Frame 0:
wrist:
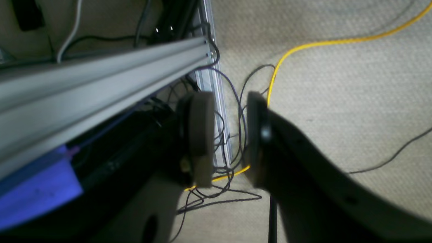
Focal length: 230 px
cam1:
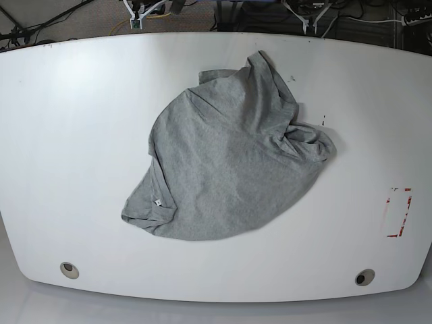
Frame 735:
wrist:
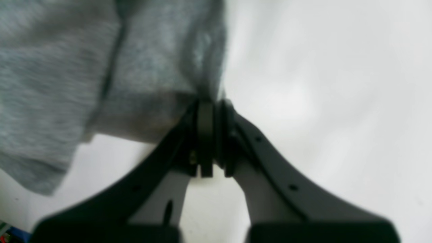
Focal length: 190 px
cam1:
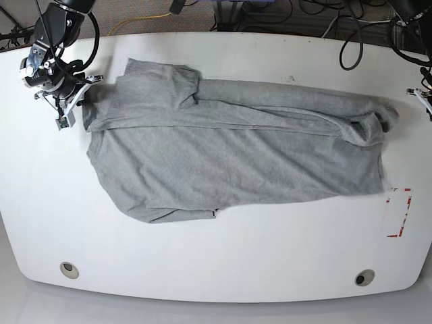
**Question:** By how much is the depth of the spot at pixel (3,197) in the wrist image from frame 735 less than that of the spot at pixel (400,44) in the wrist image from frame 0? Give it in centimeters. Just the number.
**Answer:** 35.0

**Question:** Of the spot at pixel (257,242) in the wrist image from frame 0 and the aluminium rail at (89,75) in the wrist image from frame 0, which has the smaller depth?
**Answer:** aluminium rail at (89,75) in the wrist image from frame 0

